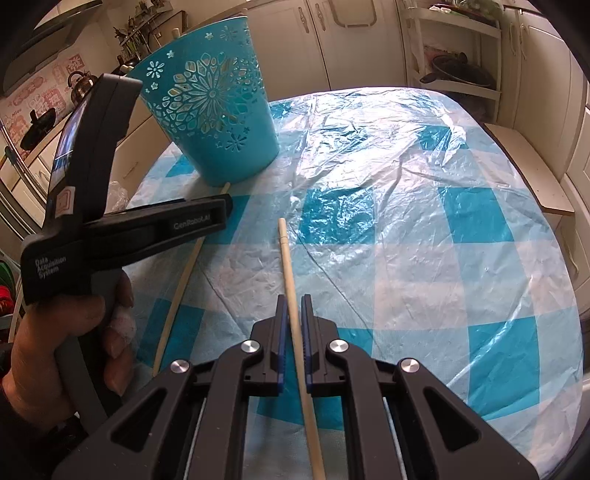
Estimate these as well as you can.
**Can you tell how far pixel (448, 158) is from the camera? Roughly is fine.**
Depth: 170 millimetres.

**camera-to-pixel (300, 208) minus camera-to-pixel (363, 264)? Roughly is fine.**
Depth difference is 43 millimetres.

**Estimate how far pixel (333, 390) lies from pixel (363, 264) in the physical scene. Roughly is fine.**
It comes to 88 millimetres.

**Verify: pixel (385, 151) has smaller depth from the camera than pixel (333, 390). (yes/no)**
no

**Which is farther out, pixel (361, 96) or pixel (275, 437)?**
Pixel (361, 96) is the more distant one.

**Between pixel (385, 151) and pixel (275, 437), how far is it? Roughly is fine.**
Around 244 millimetres, point to point.

